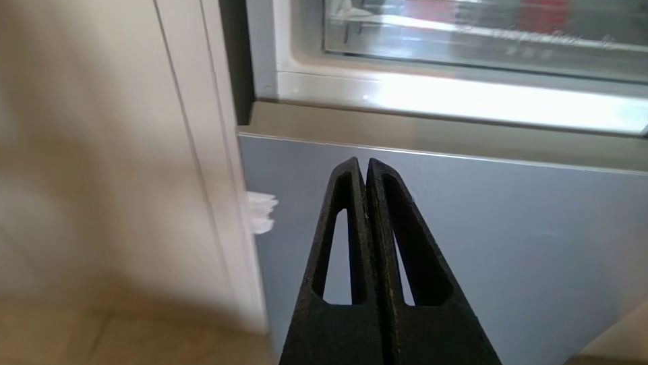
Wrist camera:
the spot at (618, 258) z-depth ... 59.1 cm
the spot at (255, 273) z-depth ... 88.9 cm
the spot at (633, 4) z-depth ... 46.9 cm
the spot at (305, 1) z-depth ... 45.0 cm
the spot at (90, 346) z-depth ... 110.9 cm
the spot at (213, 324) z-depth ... 111.6 cm
